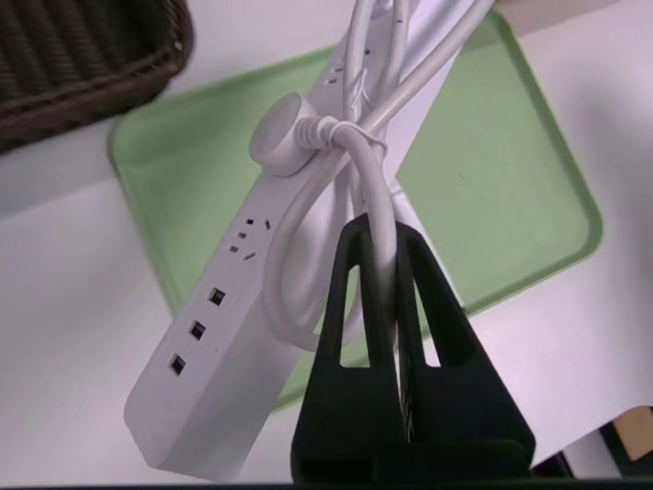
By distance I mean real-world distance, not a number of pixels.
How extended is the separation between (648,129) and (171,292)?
493mm

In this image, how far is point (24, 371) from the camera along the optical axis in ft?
1.11

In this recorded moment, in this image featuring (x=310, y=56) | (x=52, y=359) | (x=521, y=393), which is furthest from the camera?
(x=310, y=56)

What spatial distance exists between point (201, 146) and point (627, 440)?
1.517 feet

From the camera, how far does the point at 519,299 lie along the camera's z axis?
1.283ft

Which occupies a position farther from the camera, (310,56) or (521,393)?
(310,56)

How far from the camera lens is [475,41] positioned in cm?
42.8

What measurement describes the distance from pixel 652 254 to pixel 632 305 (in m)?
0.06

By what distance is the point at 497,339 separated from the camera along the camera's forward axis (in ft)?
1.26

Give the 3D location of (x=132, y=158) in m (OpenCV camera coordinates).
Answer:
(-0.161, -0.071, 0.371)

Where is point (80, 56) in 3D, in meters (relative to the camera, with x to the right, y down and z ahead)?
(-0.204, -0.156, 0.372)

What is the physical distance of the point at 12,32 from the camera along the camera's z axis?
37.0cm

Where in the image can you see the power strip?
(205, 354)

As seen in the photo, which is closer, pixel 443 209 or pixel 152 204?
pixel 152 204

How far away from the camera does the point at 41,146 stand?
36.8 cm

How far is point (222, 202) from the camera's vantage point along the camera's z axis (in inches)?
14.76

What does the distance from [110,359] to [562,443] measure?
387mm

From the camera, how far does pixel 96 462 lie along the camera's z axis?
33.4 centimetres
